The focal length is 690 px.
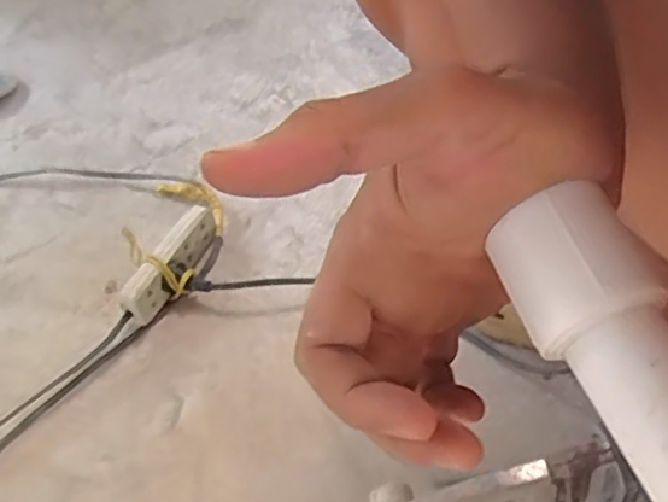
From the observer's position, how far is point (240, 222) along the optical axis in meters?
0.801

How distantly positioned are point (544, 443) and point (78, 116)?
730 millimetres

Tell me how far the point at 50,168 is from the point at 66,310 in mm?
240

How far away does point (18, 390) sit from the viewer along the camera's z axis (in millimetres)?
655

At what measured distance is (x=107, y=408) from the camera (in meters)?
0.650

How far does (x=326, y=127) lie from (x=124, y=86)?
89.3cm

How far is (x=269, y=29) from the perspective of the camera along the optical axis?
109.9 cm

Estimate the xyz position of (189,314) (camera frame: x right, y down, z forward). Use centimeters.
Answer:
(-14.2, 6.4, 71.1)

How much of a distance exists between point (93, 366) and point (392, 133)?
22.12 inches

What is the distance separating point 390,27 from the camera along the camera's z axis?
1.448 feet

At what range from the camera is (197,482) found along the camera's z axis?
0.586 meters

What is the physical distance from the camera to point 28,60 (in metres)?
1.051

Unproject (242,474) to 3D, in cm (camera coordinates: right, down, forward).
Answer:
(-7.4, 18.7, 58.8)

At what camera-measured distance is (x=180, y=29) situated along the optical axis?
43.22 inches

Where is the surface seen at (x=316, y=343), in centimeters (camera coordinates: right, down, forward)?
(-0.5, 2.9, 21.7)

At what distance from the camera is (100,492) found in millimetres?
580
